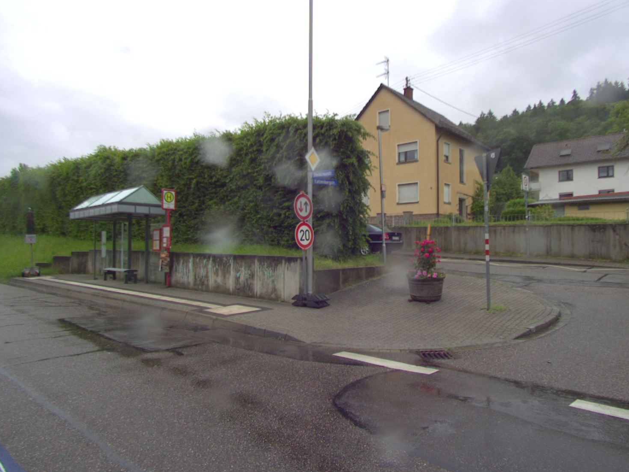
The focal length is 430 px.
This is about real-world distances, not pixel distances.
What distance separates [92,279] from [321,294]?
11321mm

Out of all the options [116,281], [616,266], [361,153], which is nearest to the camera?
[361,153]

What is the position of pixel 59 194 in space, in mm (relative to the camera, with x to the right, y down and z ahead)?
(-14048, -2221, 23868)

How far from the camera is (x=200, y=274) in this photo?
489 inches

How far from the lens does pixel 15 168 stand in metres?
30.0

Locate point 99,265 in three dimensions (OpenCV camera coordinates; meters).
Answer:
(-9.26, 1.25, 18.63)

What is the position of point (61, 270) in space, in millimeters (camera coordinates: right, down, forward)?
(-11557, 1538, 19810)

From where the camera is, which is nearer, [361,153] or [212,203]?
[361,153]

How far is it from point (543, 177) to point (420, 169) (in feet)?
113

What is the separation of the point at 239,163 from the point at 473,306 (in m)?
9.00

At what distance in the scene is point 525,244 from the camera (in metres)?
16.6

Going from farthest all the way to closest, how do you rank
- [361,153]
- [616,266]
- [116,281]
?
1. [116,281]
2. [616,266]
3. [361,153]

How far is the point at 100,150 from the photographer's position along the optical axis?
70.6 feet

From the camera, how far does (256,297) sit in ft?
35.0

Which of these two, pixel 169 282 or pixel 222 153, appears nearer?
pixel 169 282

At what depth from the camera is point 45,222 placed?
89.9ft

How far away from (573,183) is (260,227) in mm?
51542

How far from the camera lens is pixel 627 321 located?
673 cm

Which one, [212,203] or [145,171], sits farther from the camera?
[145,171]

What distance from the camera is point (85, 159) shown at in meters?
22.8

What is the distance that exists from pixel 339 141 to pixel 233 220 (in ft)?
17.5

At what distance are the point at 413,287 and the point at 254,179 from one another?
22.8 ft

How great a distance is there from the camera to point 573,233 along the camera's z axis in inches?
610
